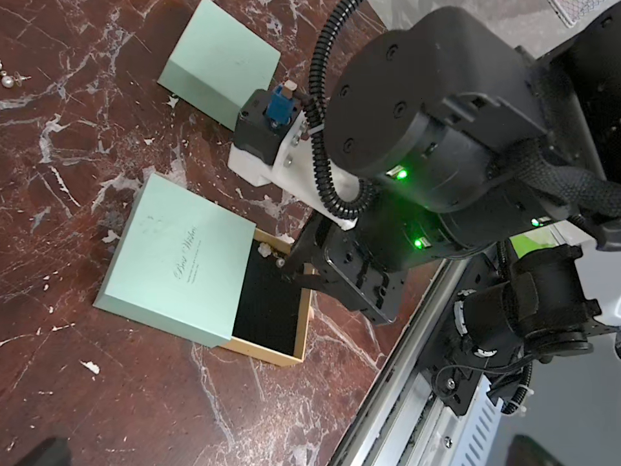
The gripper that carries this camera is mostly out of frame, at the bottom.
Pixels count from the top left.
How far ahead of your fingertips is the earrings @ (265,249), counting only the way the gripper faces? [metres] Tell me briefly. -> Estimated 0.256m.
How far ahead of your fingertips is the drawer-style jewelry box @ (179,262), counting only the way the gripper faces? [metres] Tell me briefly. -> Estimated 0.201m.
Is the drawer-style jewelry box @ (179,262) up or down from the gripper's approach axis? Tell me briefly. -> Move down.
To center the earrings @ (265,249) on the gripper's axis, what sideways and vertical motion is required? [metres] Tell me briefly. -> Move the gripper 0.018m left and 0.105m down.
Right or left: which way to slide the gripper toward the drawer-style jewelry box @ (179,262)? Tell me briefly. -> Hmm, left.
